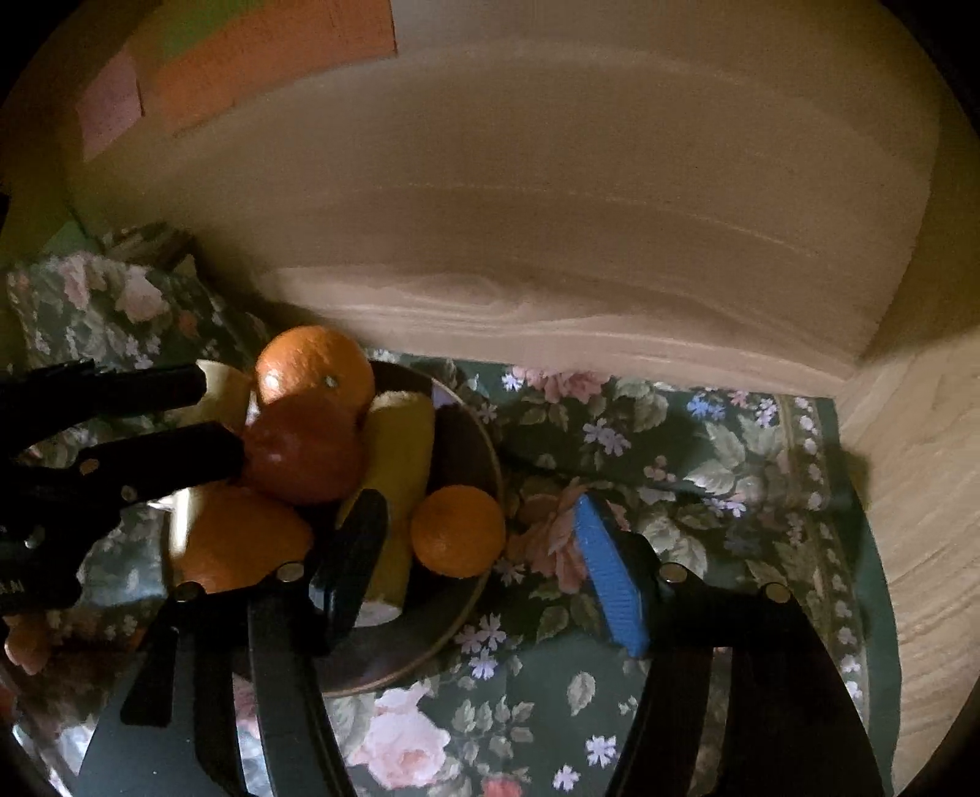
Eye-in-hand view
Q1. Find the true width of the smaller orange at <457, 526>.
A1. about 3.5cm

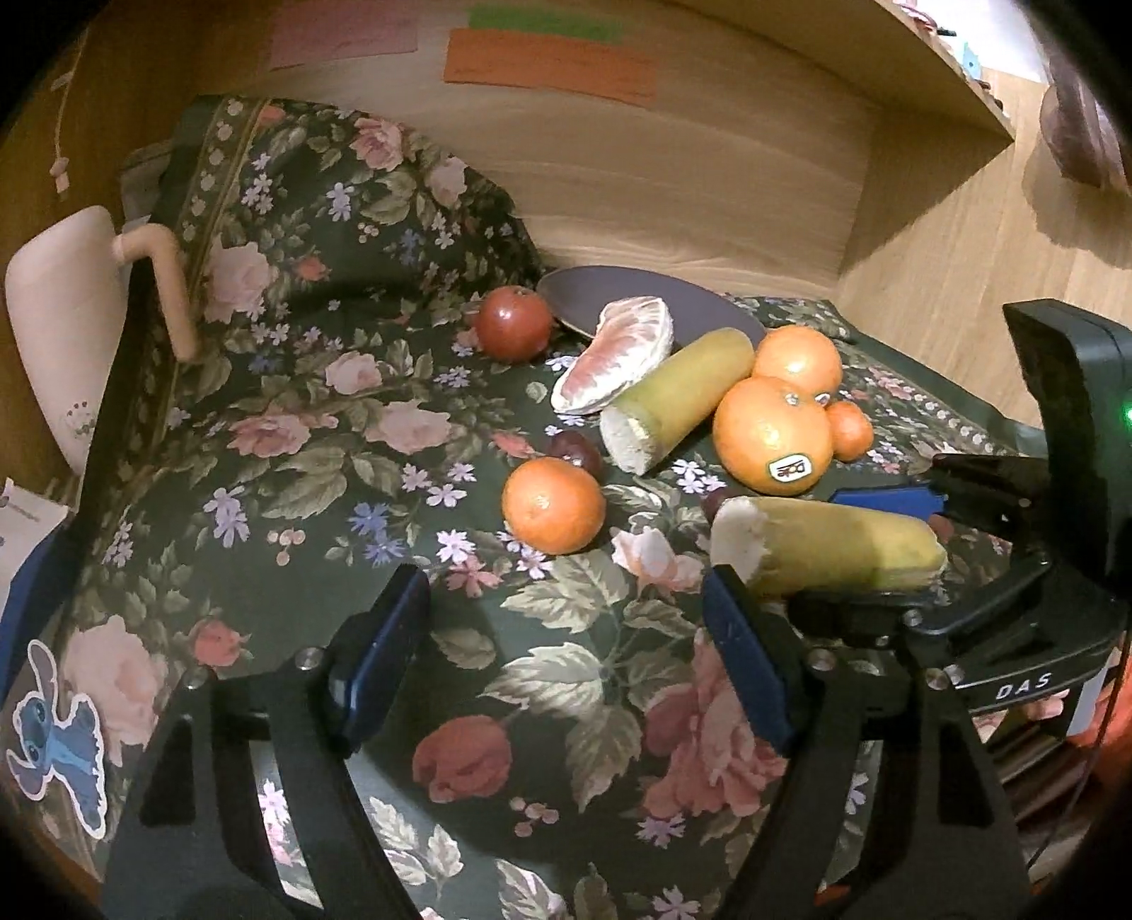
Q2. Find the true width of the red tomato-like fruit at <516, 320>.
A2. about 4.5cm

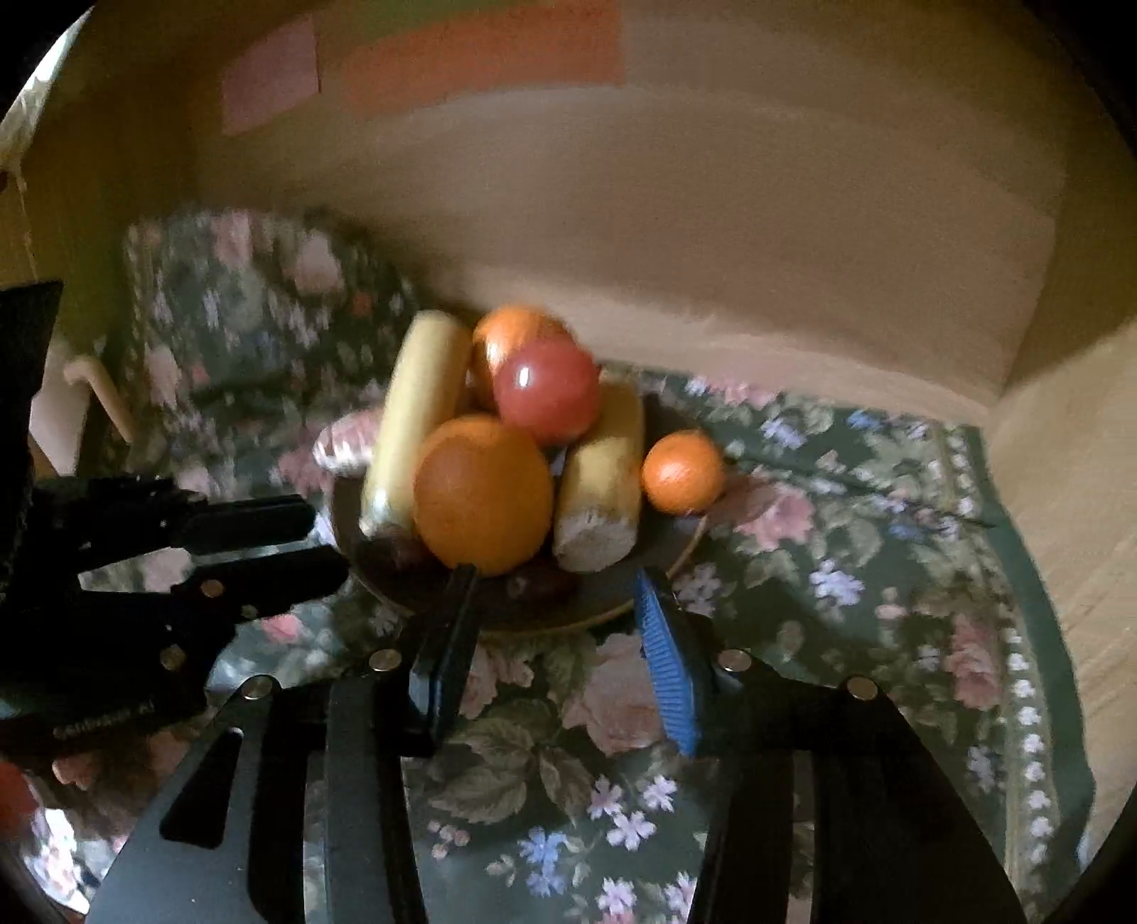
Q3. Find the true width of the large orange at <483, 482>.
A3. about 5.3cm

